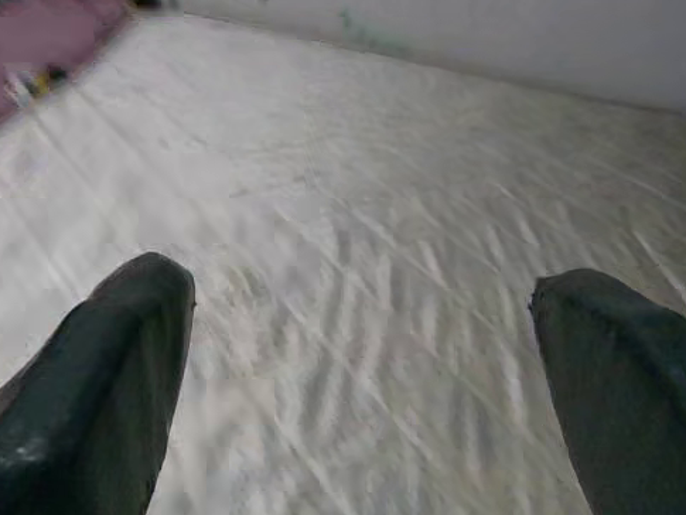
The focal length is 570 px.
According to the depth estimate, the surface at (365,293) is 69.2 centimetres from the camera.
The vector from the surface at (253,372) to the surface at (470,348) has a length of 24.6 centimetres.
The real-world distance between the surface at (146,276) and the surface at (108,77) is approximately 106.3 centimetres.
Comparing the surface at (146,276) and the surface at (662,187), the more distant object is the surface at (662,187).
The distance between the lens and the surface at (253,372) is 57.0 centimetres.
